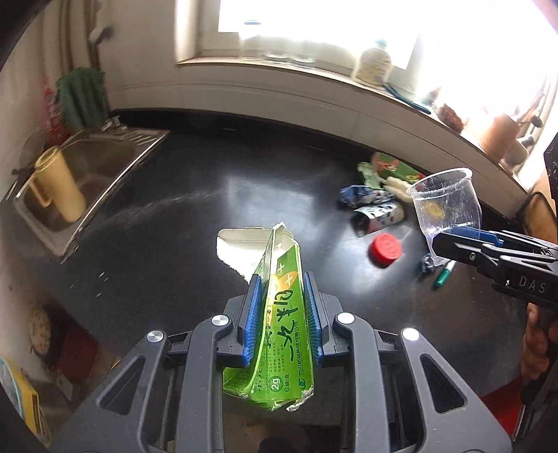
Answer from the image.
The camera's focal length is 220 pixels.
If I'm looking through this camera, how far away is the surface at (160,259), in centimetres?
25.7 cm
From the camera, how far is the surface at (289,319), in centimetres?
9.6 cm
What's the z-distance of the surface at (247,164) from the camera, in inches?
15.7 in
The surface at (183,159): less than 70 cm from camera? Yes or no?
yes
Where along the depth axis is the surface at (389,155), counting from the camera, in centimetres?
43.7 cm
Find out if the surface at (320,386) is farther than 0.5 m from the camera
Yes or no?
no
